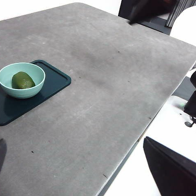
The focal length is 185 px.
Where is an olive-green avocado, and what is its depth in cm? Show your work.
Pixel: (23, 80)
Endpoints: (12, 80), (32, 80)
Apparent span = 32 − 12 = 20 px
Real span ≈ 5.4 cm
Depth = focal length × real span ÷ apparent span = 185 × 5.4 ÷ 20 = 50.0 cm
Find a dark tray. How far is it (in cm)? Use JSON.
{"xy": [52, 79], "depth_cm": 58.3}
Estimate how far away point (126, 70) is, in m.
0.67
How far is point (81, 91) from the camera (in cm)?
56.1
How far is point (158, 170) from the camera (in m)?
0.10
